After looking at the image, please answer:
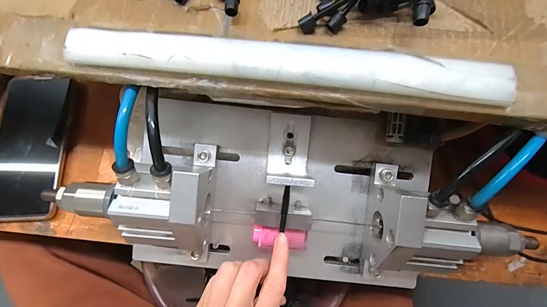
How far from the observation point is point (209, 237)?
0.895ft

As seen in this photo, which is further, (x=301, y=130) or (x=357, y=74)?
(x=301, y=130)

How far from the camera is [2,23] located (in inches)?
8.21

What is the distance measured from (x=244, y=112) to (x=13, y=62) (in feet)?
0.565

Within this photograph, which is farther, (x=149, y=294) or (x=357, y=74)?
(x=149, y=294)

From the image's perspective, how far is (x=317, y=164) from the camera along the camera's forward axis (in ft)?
0.889

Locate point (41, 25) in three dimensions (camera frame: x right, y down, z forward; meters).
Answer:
(-0.167, -0.092, 0.204)

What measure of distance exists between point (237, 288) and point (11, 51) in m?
0.235

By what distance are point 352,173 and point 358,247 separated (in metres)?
0.072

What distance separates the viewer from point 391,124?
25.0 centimetres

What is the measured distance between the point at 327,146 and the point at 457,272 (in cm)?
19.3

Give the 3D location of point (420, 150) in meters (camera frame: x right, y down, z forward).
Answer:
(0.141, -0.003, 0.271)

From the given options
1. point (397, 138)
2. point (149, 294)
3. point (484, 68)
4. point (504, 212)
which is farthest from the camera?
point (149, 294)

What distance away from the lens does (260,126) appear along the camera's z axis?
26.8 cm

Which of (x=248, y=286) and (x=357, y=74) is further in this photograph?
(x=248, y=286)

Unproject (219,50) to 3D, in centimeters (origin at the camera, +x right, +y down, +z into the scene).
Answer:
(-3.5, -6.6, 18.2)

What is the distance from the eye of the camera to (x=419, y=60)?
0.177 m

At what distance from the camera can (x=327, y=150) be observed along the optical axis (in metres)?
0.271

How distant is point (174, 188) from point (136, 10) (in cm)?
13.4

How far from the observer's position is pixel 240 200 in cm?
27.3

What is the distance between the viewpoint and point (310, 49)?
18.4cm

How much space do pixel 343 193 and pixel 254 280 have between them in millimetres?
116

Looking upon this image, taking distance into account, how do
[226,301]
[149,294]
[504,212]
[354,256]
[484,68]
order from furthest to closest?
[149,294] → [504,212] → [354,256] → [226,301] → [484,68]
